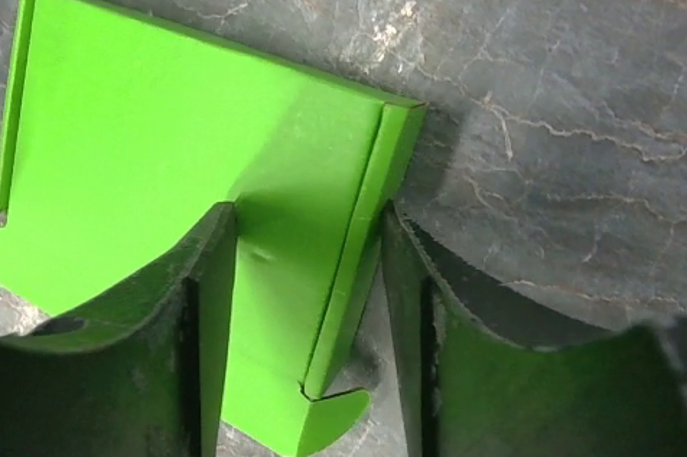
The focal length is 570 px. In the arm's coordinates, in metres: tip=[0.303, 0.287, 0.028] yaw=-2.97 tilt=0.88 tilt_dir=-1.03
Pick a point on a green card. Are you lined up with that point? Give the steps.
Green card: at (142, 120)
Going straight down, the gripper lands at: (309, 215)
Offset right in the picture ≈ -0.047 m
Offset up in the picture ≈ 0.025 m
Picture right, in the arm's axes = (cos(yaw), sin(yaw)) = (cos(-2.97), sin(-2.97)) = (-0.985, -0.171)
Picture up, in the arm's axes = (-sin(yaw), cos(yaw)) = (0.171, -0.985)
Move = offset right · picture right + offset up · picture up = -0.047 · (-0.985, -0.171) + 0.025 · (0.171, -0.985) = (0.051, -0.017) m
Target = tip + move = (0.303, 0.287) + (0.051, -0.017) = (0.354, 0.270) m
Distance to move = √(0.051² + (-0.017)²) = 0.054 m
Lined up (within 0.02 m)? 0.054 ≥ 0.02, so no
